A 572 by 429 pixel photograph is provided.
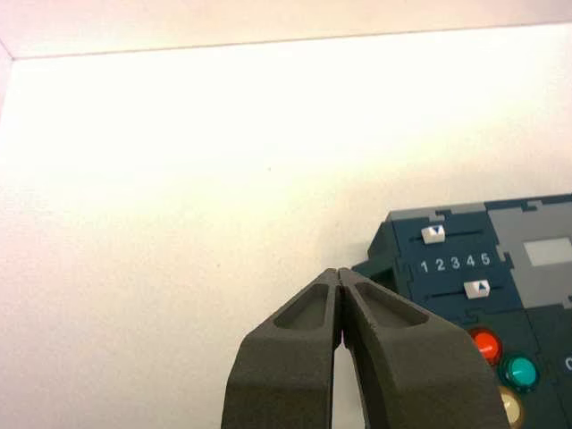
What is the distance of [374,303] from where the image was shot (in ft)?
0.342

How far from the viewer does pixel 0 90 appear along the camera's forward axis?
53.2 centimetres

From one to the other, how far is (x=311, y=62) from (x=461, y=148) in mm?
250

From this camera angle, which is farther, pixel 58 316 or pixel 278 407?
pixel 58 316

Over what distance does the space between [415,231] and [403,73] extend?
31.4cm

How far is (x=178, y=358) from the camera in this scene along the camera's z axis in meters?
0.388

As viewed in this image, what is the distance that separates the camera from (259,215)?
1.504ft

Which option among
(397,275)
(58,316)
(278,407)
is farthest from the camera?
(58,316)

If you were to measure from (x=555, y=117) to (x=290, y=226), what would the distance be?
1.385ft

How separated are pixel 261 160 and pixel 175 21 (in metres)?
0.245

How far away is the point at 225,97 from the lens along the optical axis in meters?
0.538

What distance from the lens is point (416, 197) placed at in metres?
0.470

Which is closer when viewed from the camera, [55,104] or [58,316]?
[58,316]

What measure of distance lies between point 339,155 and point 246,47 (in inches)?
9.14

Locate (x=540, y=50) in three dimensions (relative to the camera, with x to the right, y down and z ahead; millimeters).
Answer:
(410, -265, 593)

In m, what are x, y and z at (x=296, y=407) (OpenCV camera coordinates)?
(0.002, 0.034, 0.068)

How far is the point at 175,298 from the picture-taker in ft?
1.361

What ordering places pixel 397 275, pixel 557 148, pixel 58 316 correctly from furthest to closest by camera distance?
pixel 557 148
pixel 58 316
pixel 397 275

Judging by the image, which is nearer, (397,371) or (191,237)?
(397,371)

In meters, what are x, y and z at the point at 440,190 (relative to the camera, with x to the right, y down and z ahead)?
(0.194, -0.030, 0.475)

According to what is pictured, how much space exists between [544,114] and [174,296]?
1.823 feet

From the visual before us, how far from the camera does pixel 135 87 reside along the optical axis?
0.545m

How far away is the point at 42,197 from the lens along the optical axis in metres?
0.468
